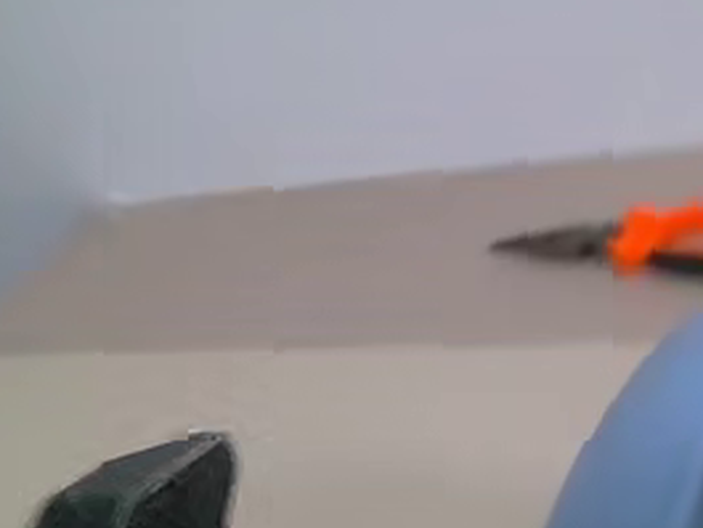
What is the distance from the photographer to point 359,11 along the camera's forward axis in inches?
25.44

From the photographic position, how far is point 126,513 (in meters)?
0.075

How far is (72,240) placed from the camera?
0.792m

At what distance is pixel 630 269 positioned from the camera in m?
0.503
